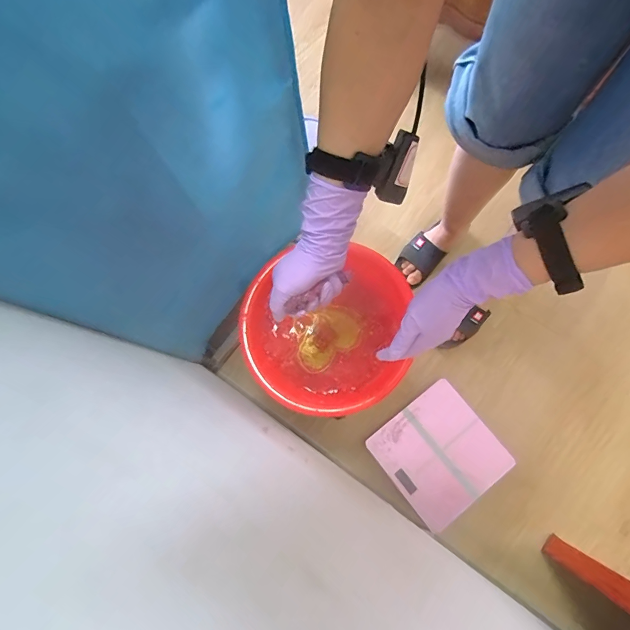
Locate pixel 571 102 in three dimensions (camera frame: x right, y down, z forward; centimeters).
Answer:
(35.2, -29.1, 51.7)

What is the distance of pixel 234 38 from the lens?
1.322 ft

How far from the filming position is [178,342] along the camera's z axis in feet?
2.421

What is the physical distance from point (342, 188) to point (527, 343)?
79.1 centimetres

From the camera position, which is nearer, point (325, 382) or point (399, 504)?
point (325, 382)

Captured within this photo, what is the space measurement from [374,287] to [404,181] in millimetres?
316

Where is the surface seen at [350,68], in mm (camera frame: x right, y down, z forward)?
(29, -199, 311)

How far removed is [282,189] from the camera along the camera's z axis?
0.686 m

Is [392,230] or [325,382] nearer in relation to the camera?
[325,382]

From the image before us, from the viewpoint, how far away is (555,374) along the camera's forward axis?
94.3 centimetres

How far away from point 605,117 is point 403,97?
0.306 meters

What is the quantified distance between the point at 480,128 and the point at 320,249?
360mm

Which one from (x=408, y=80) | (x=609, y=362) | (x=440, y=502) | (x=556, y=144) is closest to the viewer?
(x=408, y=80)

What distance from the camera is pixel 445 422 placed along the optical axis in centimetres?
91.1

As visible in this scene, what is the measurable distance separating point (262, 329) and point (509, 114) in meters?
0.511

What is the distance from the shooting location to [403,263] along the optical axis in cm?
101.4

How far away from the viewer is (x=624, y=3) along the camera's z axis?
0.387m

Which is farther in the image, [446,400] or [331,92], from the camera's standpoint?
[446,400]

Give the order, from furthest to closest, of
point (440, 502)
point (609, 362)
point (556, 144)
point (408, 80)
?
point (609, 362) > point (440, 502) > point (556, 144) > point (408, 80)

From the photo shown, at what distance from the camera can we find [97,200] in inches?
15.78

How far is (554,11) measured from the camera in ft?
1.342

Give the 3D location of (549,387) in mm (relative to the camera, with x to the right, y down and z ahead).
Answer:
(591, 183, 935)

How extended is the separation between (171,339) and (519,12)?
691 millimetres
